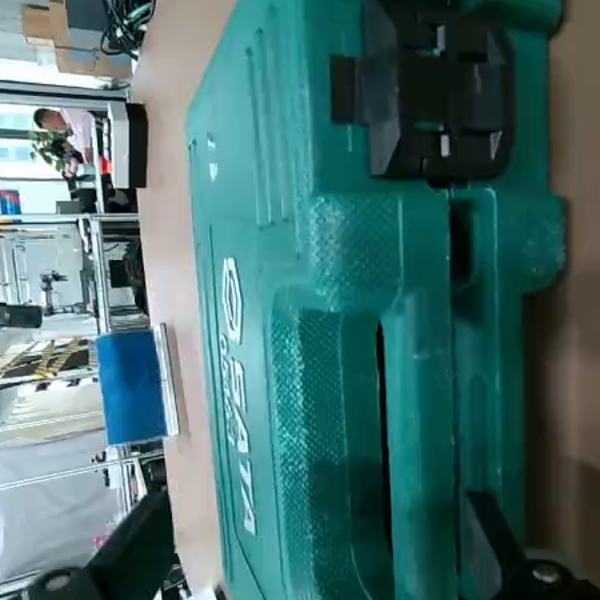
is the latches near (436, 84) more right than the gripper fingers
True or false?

true

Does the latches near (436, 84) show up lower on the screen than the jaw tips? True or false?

false

